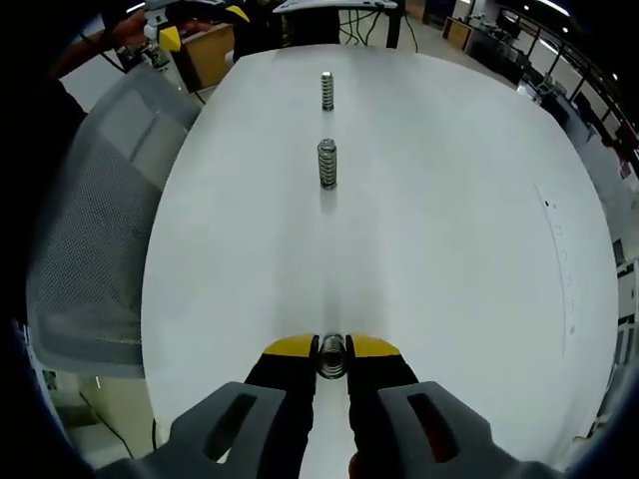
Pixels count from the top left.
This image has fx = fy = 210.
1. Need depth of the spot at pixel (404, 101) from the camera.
Estimated at 25.8 cm.
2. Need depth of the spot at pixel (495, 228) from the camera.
Estimated at 18.7 cm.
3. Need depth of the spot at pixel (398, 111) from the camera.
Estimated at 24.8 cm.
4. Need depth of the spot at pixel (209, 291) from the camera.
Estimated at 17.2 cm.
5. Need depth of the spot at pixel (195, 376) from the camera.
Estimated at 14.4 cm.
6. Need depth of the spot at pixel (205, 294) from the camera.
Estimated at 17.1 cm.
